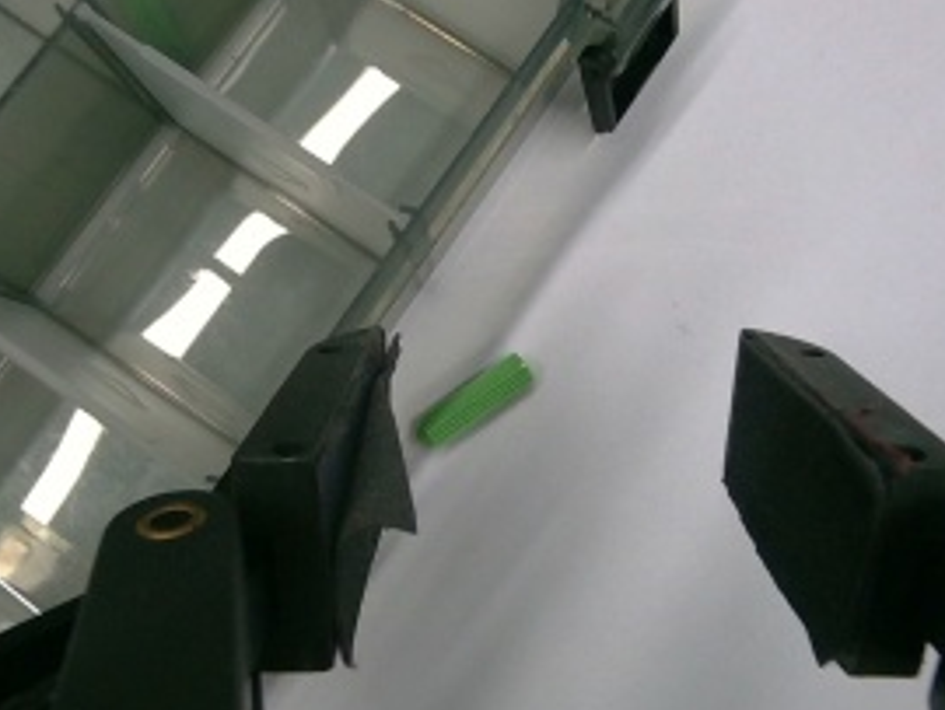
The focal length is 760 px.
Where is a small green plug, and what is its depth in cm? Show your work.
Location: (477, 403)
Edges: (422, 443), (525, 365)
Apparent size = sqrt((525 - 422)^2 + (443 - 365)^2) = 129 px
Actual size ≈ 2.5 cm
Depth = focal length * actual size / apparent size = 760 * 2.5 / 129 = 14.7 cm
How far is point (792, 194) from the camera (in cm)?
16.0
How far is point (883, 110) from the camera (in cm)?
16.3
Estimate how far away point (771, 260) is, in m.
0.159
